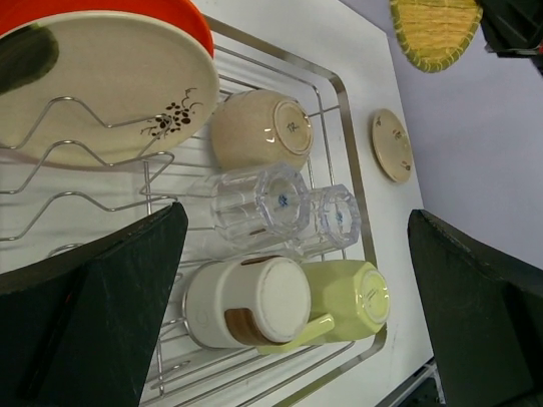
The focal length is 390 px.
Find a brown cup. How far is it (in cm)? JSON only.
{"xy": [247, 300], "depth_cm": 29.1}
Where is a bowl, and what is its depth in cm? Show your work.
Pixel: (260, 129)
Endpoints: (209, 130), (310, 129)
Size in the image = √((310 − 209)² + (130 − 129)²) = 101 px
Actual size ≈ 10.7 cm
Depth = focal length × actual size / size in the image = 390 × 10.7 / 101 = 41.3 cm
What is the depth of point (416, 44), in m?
0.331
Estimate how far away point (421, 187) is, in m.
0.906
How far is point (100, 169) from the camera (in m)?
0.331
